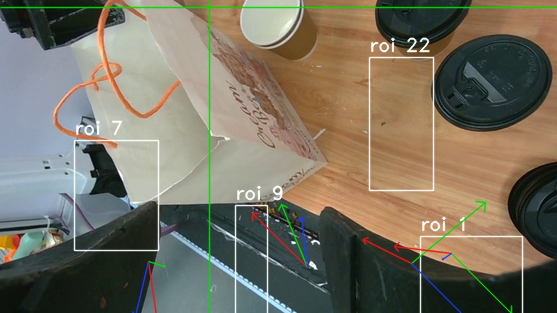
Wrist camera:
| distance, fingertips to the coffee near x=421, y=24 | 295mm |
